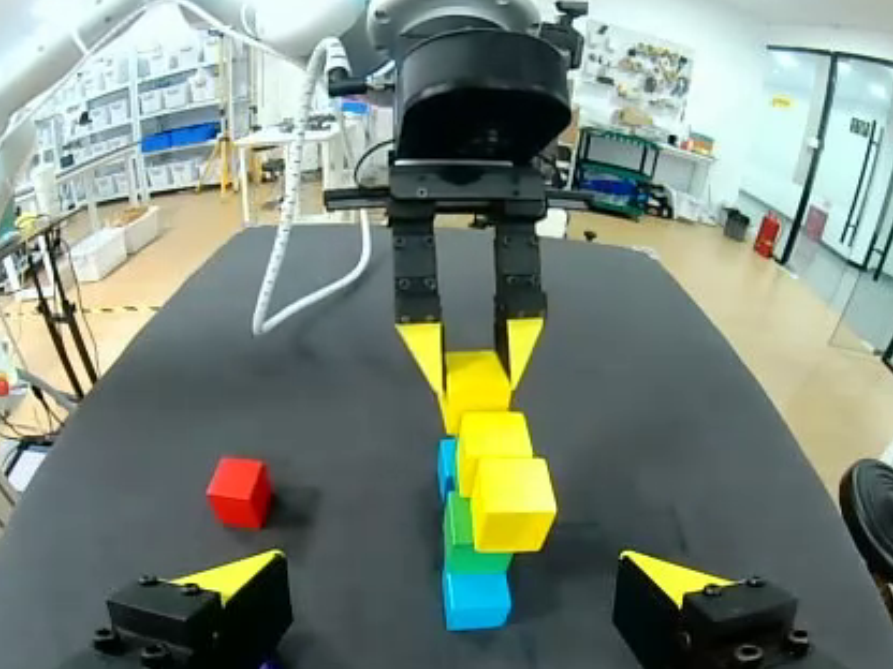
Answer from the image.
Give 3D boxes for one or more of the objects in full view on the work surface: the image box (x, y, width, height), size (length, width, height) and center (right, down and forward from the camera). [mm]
1. blue cube: [442, 570, 69, 60]; [30, 19, 31]; [14, 133, 196] mm
2. red cube: [206, 457, 67, 73]; [32, 29, 30]; [-124, 94, 243] mm

